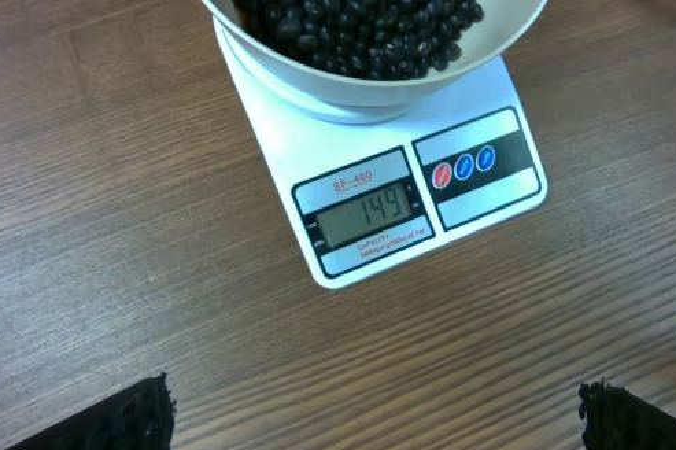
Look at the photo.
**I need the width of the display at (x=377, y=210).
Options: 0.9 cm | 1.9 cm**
1.9 cm

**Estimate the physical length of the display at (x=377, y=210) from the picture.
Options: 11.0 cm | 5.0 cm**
5.0 cm

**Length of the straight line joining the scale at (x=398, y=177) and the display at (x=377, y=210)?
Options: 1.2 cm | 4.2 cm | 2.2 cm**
2.2 cm

